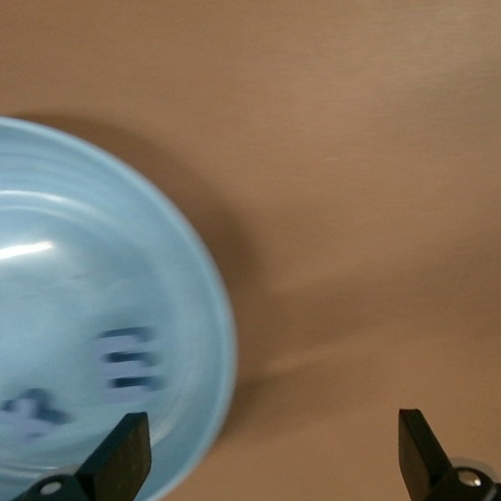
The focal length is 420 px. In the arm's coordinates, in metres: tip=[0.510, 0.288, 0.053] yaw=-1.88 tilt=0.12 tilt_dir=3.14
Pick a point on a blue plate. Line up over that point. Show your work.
Blue plate: at (92, 314)
Going straight down, the gripper lands at: (276, 353)
Error right in the image ≈ -0.089 m
Error up in the image ≈ 0.026 m
Image right, in the arm's axes = (cos(yaw), sin(yaw)) = (cos(-1.88), sin(-1.88)) = (-0.304, -0.953)
Image up, in the arm's axes = (-sin(yaw), cos(yaw)) = (0.953, -0.304)
Move = error right * image right + error up * image up = -0.089 * (-0.304, -0.953) + 0.026 * (0.953, -0.304) = (0.052, 0.077) m
New position = tip + move = (0.510, 0.288) + (0.052, 0.077) = (0.562, 0.365) m
Distance to move = sqrt(0.052^2 + 0.077^2) = 0.093 m
Lined up to begin with (within 0.02 m)? 0.093 >= 0.02, so no
